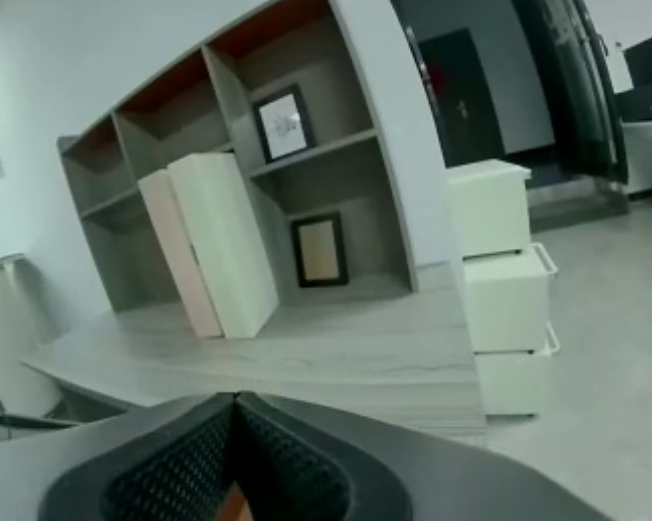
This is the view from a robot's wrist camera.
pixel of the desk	(270, 338)
